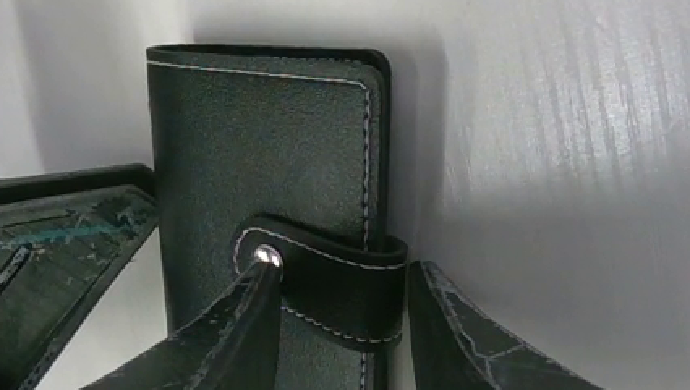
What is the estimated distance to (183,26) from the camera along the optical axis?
191 millimetres

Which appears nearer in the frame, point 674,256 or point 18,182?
point 674,256

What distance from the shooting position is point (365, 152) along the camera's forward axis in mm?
142

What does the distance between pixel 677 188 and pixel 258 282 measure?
0.241 feet

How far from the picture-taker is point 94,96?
22.9cm

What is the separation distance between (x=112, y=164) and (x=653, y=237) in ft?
0.563

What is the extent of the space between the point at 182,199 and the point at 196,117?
24mm

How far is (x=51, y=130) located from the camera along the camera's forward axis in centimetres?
25.4

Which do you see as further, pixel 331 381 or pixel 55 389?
pixel 55 389

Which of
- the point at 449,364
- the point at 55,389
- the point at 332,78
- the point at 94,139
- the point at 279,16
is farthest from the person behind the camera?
the point at 55,389

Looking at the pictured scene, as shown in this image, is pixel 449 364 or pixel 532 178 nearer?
pixel 449 364

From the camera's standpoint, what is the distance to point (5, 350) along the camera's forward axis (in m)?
0.190

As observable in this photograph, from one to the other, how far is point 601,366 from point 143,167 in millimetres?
139

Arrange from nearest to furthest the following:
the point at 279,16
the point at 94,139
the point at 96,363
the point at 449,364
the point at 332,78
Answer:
the point at 449,364, the point at 332,78, the point at 279,16, the point at 94,139, the point at 96,363

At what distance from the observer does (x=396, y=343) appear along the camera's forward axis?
0.502ft

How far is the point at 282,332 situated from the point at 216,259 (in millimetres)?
28

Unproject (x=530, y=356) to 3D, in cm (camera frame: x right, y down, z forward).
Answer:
(2.4, 2.1, 9.2)

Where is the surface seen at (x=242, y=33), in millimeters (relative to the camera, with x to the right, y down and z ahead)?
(-26, -41, 176)

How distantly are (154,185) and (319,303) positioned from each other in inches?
3.10

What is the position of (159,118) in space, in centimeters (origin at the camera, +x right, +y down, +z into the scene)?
(-4.8, -2.0, 18.1)

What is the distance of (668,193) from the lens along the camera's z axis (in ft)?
0.375

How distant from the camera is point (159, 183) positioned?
188 mm

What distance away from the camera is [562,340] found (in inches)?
5.20
